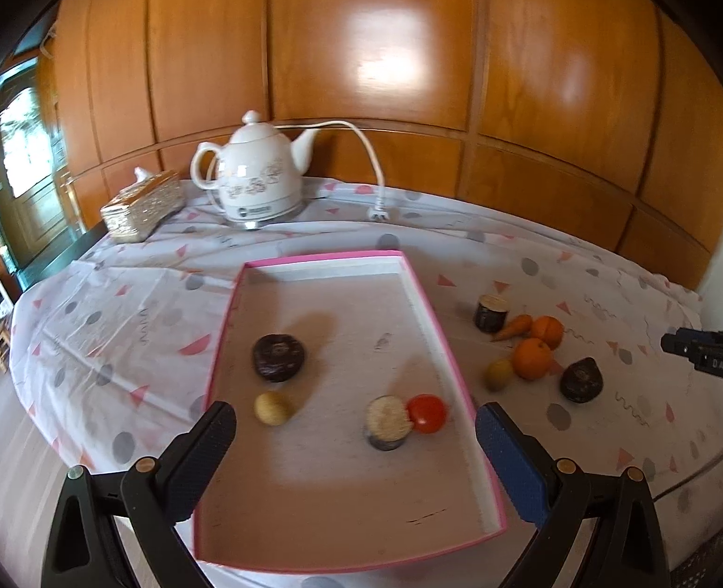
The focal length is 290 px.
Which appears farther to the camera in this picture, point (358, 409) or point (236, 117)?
point (236, 117)

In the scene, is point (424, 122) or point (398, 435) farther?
point (424, 122)

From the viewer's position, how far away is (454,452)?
0.593 ft

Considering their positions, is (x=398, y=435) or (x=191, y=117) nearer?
(x=398, y=435)

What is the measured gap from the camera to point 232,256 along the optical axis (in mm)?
373

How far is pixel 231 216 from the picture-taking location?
0.45m

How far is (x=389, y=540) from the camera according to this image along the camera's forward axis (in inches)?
5.18

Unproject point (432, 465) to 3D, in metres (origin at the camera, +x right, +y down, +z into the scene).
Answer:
(0.051, 0.121, 0.174)

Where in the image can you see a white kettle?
[259, 179]

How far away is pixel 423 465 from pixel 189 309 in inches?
11.79

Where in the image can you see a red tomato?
(427, 413)

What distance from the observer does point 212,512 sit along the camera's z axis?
0.13m

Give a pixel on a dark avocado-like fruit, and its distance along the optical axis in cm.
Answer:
(581, 380), 21.2 cm

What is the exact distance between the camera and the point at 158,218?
1.603 feet

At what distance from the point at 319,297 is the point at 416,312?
0.346 feet

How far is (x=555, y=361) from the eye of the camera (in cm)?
25.9

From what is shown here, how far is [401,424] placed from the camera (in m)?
0.18

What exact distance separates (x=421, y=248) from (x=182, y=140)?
2.144ft

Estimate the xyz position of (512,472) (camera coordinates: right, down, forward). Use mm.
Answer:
(49, 55, 69)

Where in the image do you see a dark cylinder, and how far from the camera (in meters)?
(490, 312), 0.274 meters

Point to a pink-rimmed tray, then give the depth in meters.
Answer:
(373, 328), 0.279 meters

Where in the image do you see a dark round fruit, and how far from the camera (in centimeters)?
(278, 357), 22.0 centimeters

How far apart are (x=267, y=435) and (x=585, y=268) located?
1.669 ft
